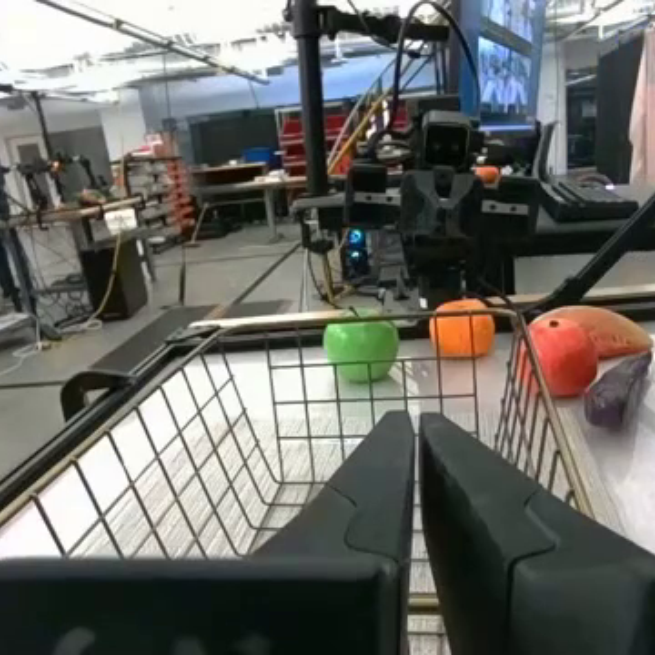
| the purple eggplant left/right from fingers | 7.5 inches right |
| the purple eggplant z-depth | 18.6 inches |
